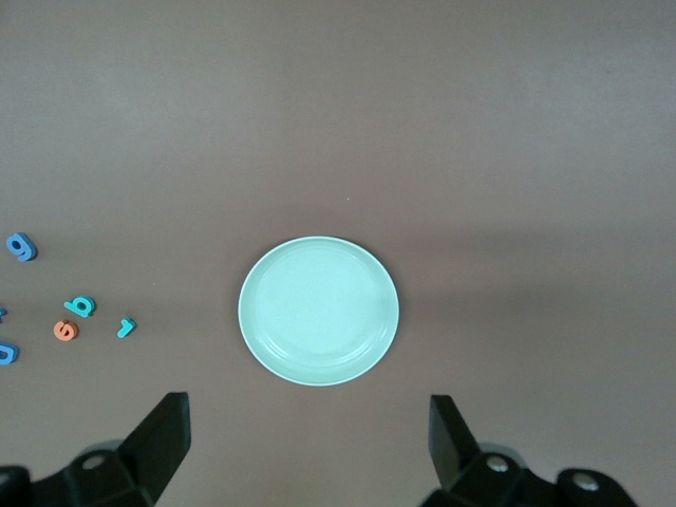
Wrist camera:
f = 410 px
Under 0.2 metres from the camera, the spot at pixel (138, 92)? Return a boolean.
False

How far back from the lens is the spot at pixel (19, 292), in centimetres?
Maybe 52.1 centimetres.

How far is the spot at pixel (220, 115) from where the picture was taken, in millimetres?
It's 470 millimetres away.

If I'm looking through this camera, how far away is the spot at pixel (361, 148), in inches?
I'd estimate 18.9 inches.

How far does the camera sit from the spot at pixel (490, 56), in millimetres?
I'd estimate 457 millimetres.

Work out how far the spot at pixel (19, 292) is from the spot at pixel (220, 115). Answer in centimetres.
My estimate is 34.8 centimetres.

